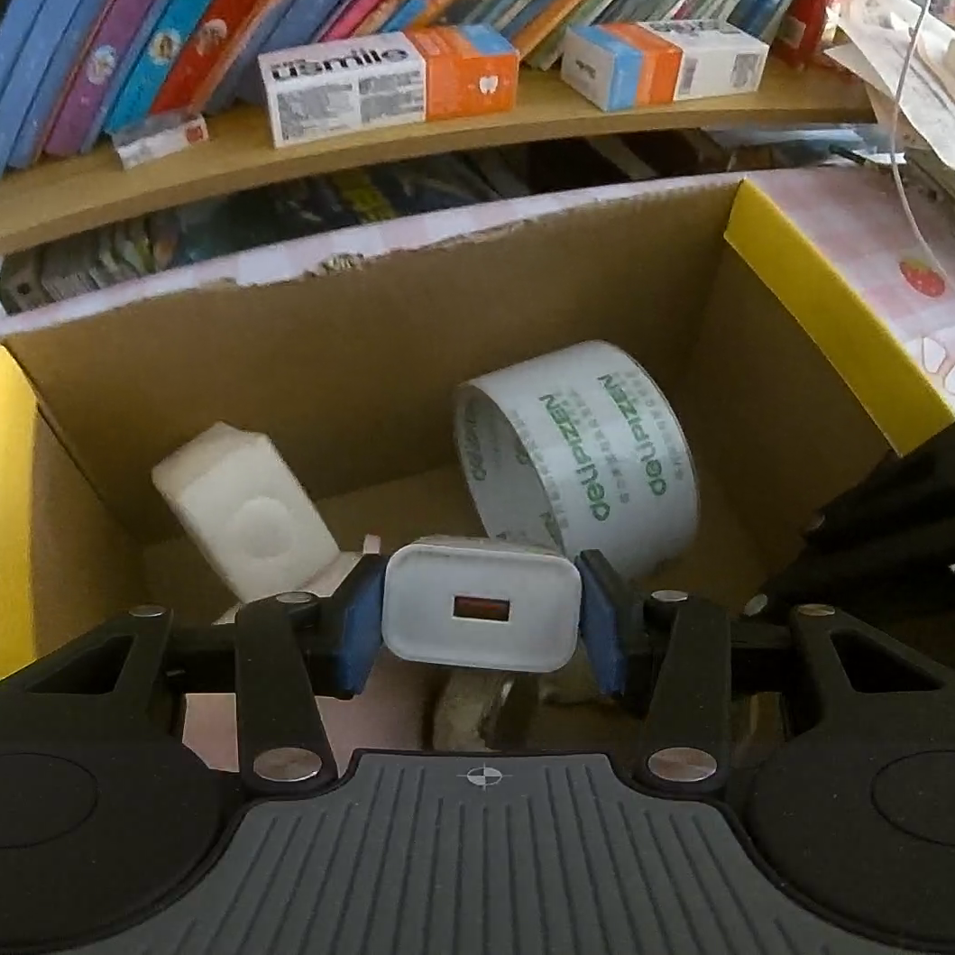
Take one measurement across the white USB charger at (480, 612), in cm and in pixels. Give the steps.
Actual span: about 2.8 cm
Edge pixels: (476, 667), (487, 539)
Apparent span = sqrt((487 - 476)^2 + (667 - 539)^2) = 128 px
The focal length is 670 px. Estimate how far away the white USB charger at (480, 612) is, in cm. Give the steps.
Distance from the camera = focal length * actual span / apparent span = 670 * 2.8 / 128 = 14.7 cm
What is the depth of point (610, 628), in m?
0.11
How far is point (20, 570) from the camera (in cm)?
12.4
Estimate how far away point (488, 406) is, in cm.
20.0
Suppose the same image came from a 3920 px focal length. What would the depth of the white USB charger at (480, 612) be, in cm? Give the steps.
Distance from the camera = focal length * actual span / apparent span = 3920 * 2.8 / 128 = 85.8 cm
